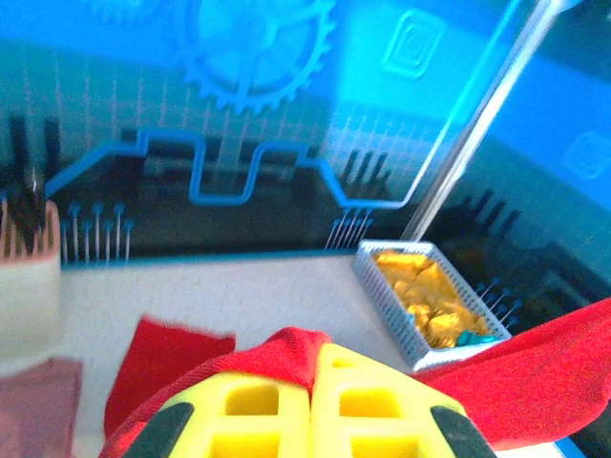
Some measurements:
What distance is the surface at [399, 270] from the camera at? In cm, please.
97.3 centimeters.
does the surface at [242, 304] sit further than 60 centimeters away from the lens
Yes.
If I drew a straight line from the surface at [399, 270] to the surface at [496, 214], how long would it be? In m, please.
0.276 meters.
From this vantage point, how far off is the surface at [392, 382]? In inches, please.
2.8 inches.
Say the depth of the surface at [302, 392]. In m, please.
0.067 meters.
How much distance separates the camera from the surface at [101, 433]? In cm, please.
51.3 centimeters.
